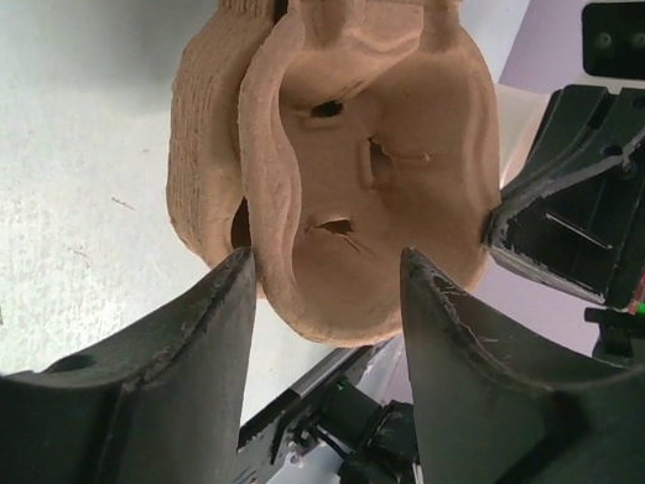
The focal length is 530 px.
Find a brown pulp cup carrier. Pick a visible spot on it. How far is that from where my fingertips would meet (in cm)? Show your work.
Where the fingertips would meet: pixel (326, 257), depth ≈ 14.9 cm
Brown pulp cup carrier: pixel (334, 164), depth ≈ 20.1 cm
Ahead = object depth − fingertip depth = 20.1 − 14.9 = 5.2 cm
Right of the fingertips ≈ 0.3 cm
Down from the fingertips ≈ -2.9 cm
Straight-line distance = √(ahead² + right² + down²) = √(5.2² + 0.3² + (-2.9)²) = 6.0 cm
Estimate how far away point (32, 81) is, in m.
0.19
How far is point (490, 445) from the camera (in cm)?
6.3
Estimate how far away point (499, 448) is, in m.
0.06
